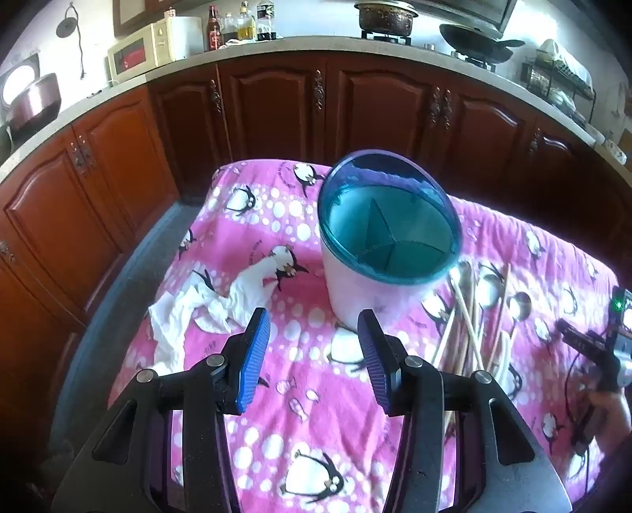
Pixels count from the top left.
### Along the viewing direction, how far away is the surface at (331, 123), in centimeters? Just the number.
77

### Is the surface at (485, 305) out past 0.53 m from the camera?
no

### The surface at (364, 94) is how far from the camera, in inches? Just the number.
26

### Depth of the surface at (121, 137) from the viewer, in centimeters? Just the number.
67

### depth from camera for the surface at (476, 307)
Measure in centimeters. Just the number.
25

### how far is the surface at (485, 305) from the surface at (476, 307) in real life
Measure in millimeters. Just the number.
21

